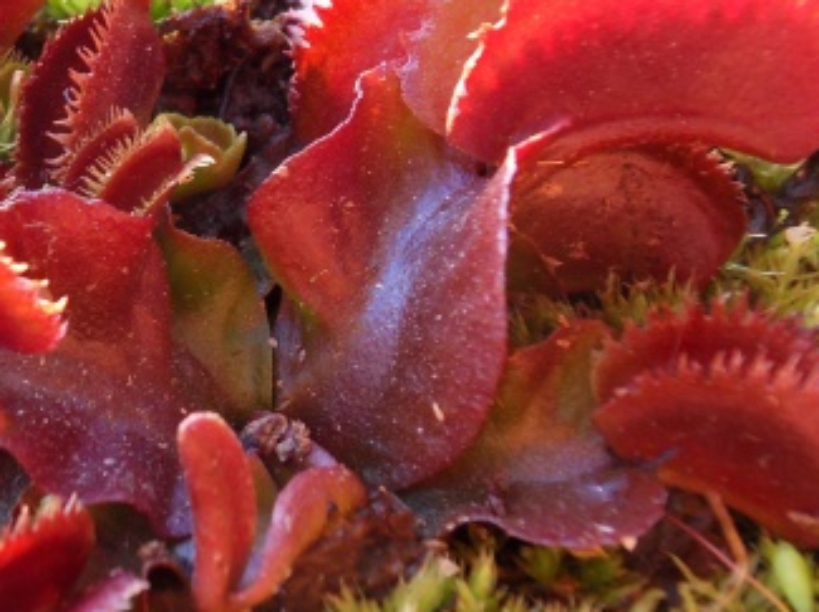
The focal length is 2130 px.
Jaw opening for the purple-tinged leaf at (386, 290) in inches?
About 0.5 inches.

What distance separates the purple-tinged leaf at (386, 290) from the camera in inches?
About 4.7 inches.

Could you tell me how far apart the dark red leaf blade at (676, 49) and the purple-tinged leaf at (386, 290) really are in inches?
About 0.8 inches.

